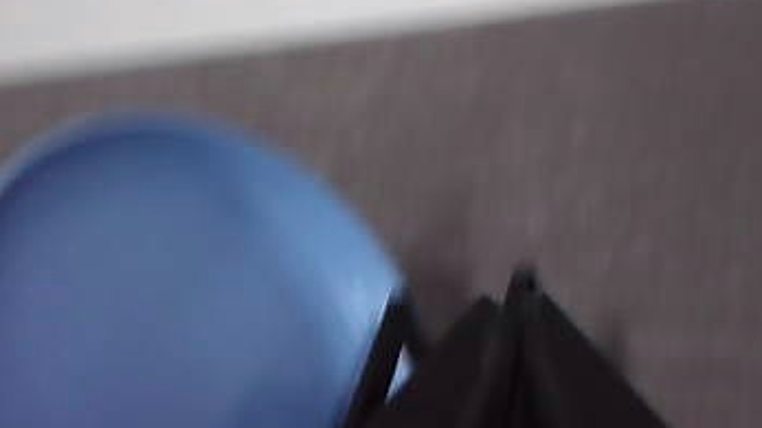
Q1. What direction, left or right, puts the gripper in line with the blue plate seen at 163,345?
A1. Left

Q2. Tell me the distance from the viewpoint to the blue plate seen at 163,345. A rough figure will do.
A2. Approx. 35 cm

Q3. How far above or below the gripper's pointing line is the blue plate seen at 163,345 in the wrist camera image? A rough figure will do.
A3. Down: 14 cm

